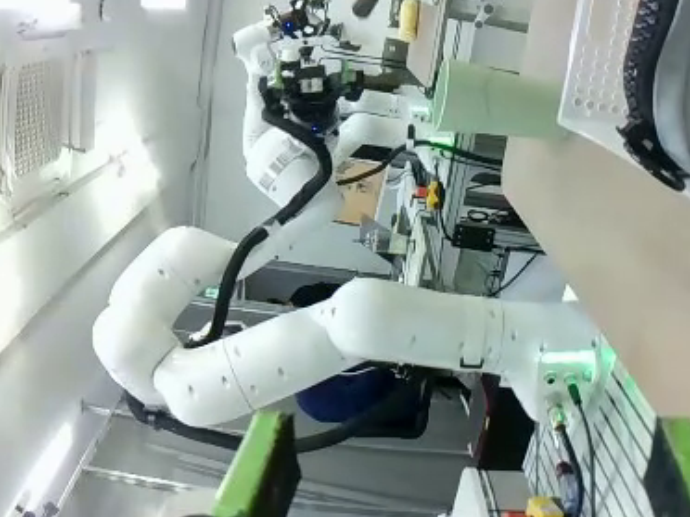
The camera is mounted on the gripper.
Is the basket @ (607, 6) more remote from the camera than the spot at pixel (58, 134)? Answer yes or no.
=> no
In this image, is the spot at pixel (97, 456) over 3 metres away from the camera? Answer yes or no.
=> yes
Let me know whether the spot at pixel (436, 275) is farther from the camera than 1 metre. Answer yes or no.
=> yes
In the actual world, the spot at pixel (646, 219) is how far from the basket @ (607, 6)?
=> 0.19 metres
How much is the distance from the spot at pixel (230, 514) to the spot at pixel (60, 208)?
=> 3.40 metres
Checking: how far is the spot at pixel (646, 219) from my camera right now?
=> 0.53 metres
